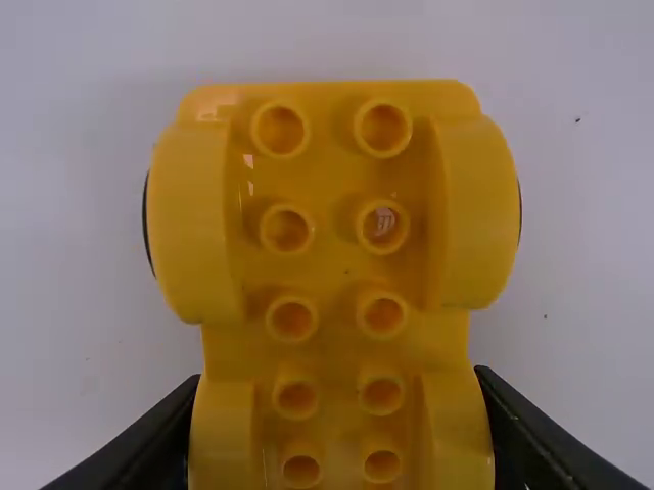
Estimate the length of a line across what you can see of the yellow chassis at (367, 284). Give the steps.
Real size ≈ 5.7 cm
Edge pixels: (159, 284), (505, 284)
Apparent size = 505 - 159 = 346 px
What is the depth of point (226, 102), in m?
0.07
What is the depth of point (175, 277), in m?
0.06
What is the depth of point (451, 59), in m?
0.09
